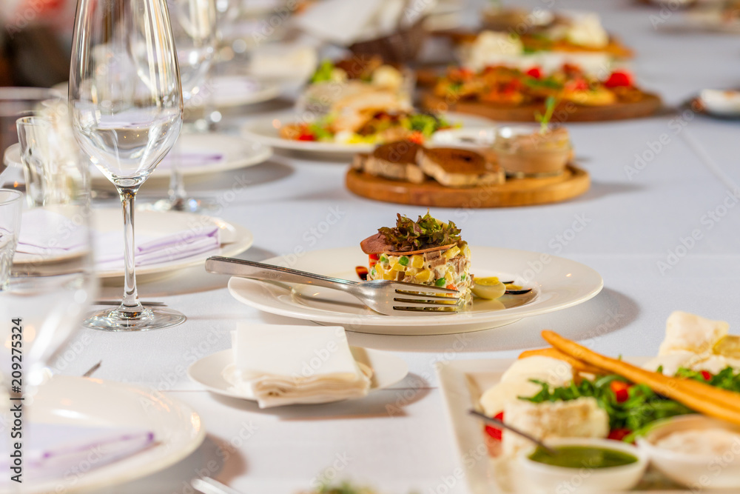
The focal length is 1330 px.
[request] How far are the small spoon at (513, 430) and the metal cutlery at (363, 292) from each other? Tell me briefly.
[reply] Approximately 26.5 centimetres.
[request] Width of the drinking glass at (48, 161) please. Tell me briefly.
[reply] It measures about 4.7 centimetres.
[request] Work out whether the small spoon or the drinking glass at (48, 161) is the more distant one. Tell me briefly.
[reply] Farther: the drinking glass
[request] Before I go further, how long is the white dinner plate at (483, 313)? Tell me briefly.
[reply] 28.4 centimetres, roughly.
